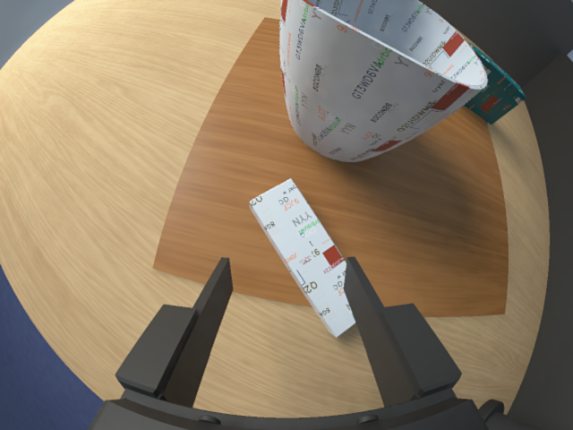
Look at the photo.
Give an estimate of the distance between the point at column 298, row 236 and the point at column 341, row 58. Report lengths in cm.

12.0

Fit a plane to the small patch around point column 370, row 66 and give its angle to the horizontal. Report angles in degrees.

88

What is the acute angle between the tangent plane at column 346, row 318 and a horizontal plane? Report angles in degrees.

0

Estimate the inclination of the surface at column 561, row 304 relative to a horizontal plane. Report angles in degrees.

90

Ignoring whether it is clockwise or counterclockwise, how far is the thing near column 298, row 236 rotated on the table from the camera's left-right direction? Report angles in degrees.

57

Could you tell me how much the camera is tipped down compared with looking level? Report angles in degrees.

73

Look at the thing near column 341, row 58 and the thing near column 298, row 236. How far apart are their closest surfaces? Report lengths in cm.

3.9

